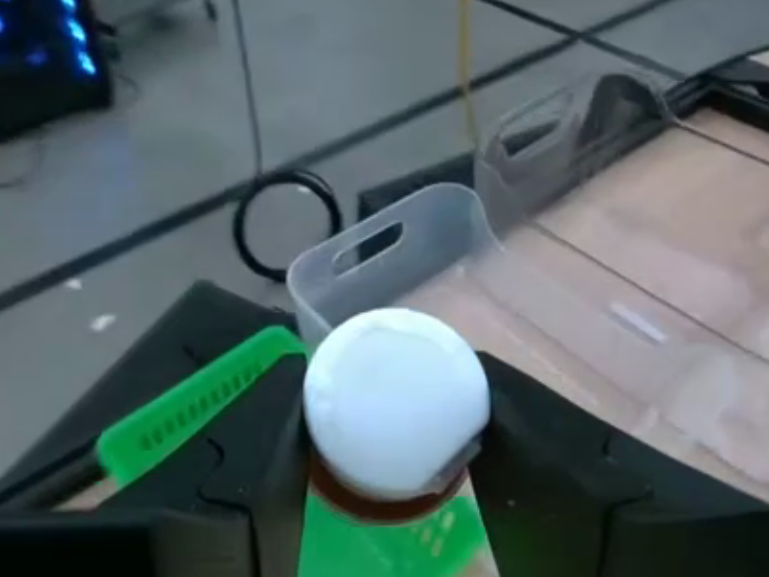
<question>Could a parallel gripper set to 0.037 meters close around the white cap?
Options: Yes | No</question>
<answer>Yes</answer>
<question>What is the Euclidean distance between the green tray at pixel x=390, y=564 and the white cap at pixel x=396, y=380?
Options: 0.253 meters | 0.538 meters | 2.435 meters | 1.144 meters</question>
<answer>0.253 meters</answer>
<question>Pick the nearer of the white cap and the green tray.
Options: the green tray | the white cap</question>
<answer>the white cap</answer>
